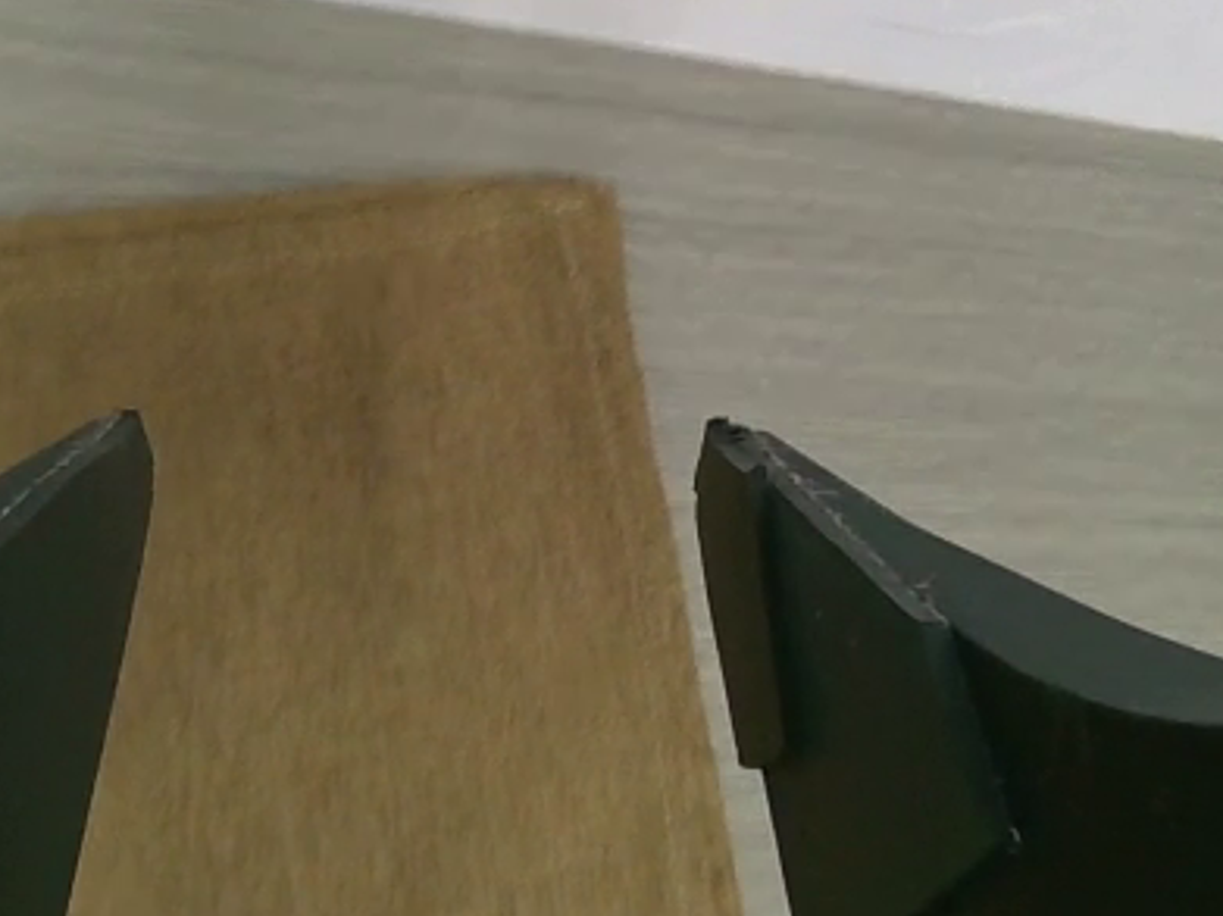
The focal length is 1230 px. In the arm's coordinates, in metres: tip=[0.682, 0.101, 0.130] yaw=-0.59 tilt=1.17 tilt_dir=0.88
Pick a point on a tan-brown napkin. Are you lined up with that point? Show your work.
Tan-brown napkin: pixel (405, 823)
Going straight down, the gripper lands at: (317, 540)
Gap right in the picture ~ 0.019 m
Gap up in the picture ~ -0.052 m
Picture right, in the arm's axes = (cos(yaw), sin(yaw)) = (cos(-0.59), sin(-0.59)) = (0.831, -0.556)
Picture up, in the arm's axes = (-sin(yaw), cos(yaw)) = (0.556, 0.831)
Move = gap right * picture right + gap up * picture up = 0.019 * (0.831, -0.556) + (-0.052) * (0.556, 0.831) = (-0.013, -0.054) m
Goal = tip + move = (0.682, 0.101) + (-0.013, -0.054) = (0.669, 0.047) m
Length of the move = sqrt((-0.013)**2 + (-0.054)**2) = 0.056 m
Lined up (within 0.02 m)? 0.056 >= 0.02, so no
